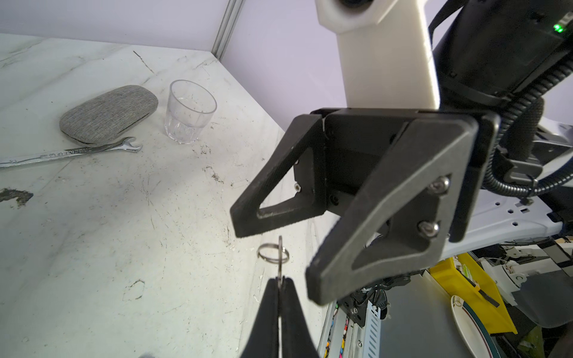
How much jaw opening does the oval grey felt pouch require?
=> roughly 6.7 centimeters
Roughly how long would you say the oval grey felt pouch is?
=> roughly 15.2 centimeters
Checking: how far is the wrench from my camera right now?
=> roughly 33.6 centimeters
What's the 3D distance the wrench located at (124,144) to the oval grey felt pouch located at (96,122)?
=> roughly 4.7 centimeters
